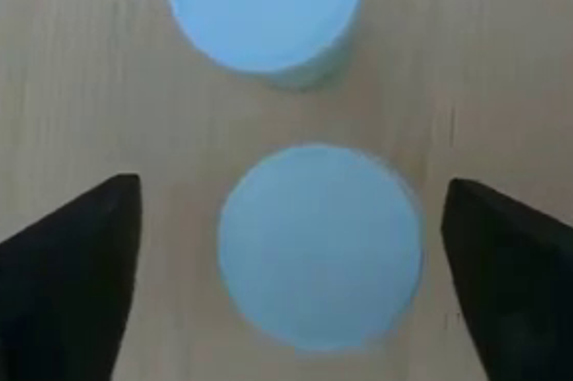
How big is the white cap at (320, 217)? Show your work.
True span ≈ 2.6 cm
Opposite edges: (320, 145), (320, 349)
Apparent span = 349 - 145 = 204 px
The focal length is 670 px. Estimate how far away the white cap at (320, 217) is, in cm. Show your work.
Distance from the camera = focal length × true span / apparent span = 670 × 2.6 / 204 = 8.5 cm
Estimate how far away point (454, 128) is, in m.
0.144
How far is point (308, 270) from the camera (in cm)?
8.5
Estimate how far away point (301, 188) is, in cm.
8.7
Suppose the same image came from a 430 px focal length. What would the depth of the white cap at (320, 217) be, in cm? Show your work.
Distance from the camera = focal length × true span / apparent span = 430 × 2.6 / 204 = 5.5 cm
